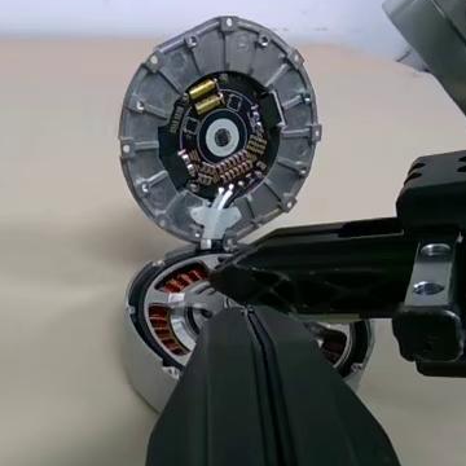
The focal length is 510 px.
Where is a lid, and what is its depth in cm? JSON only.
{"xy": [221, 128], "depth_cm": 21.4}
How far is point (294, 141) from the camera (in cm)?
22.6
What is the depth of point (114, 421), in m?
0.18
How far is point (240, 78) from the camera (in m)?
0.21
